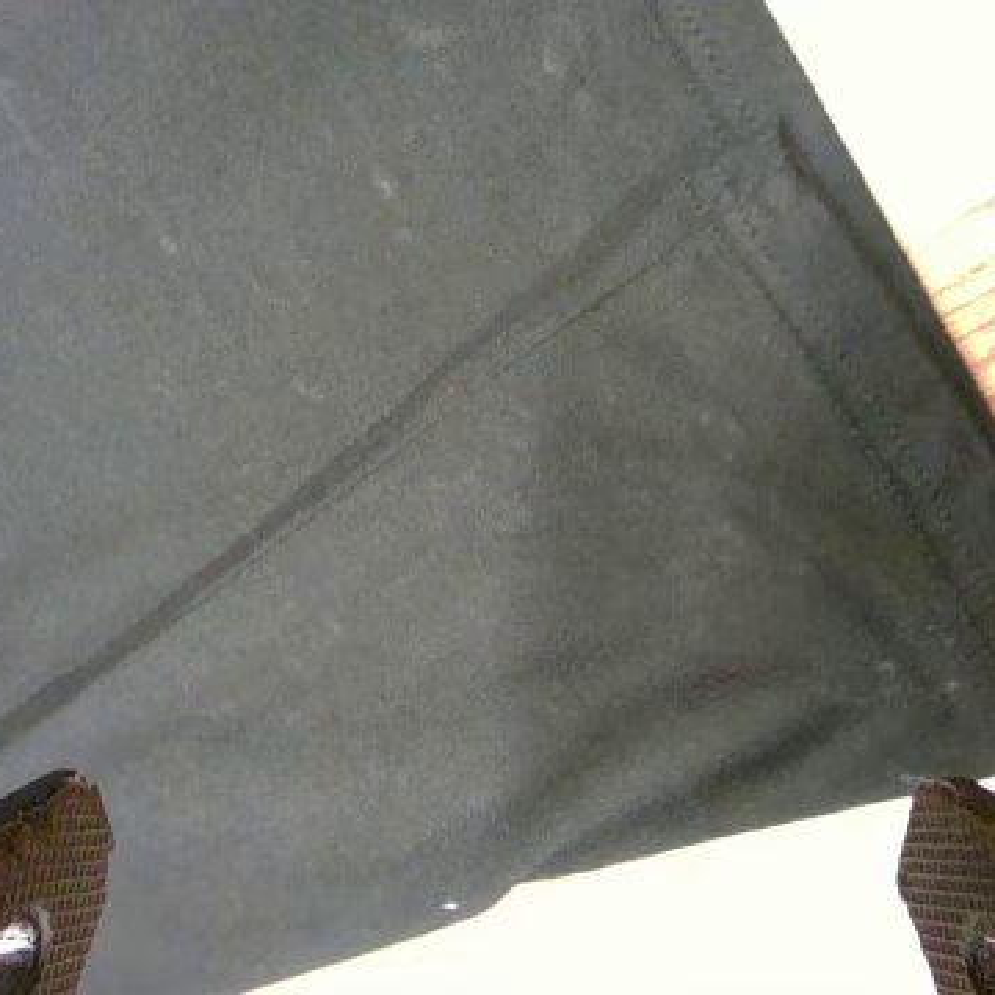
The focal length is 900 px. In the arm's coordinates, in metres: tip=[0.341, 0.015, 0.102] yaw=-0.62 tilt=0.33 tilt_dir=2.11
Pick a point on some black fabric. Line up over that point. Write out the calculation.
Black fabric: at (319, 440)
Going straight down, the gripper lands at: (658, 512)
Offset right in the picture ≈ -0.083 m
Offset up in the picture ≈ 0.010 m
Picture right, in the arm's axes = (cos(yaw), sin(yaw)) = (cos(-0.62), sin(-0.62)) = (0.814, -0.581)
Picture up, in the arm's axes = (-sin(yaw), cos(yaw)) = (0.581, 0.814)
Move = offset right · picture right + offset up · picture up = -0.083 · (0.814, -0.581) + 0.010 · (0.581, 0.814) = (-0.062, 0.056) m
Target = tip + move = (0.341, 0.015) + (-0.062, 0.056) = (0.279, 0.071) m
Distance to move = √((-0.062)² + 0.056²) = 0.084 m
Already lined up (within 0.02 m)? 0.084 ≥ 0.02, so no
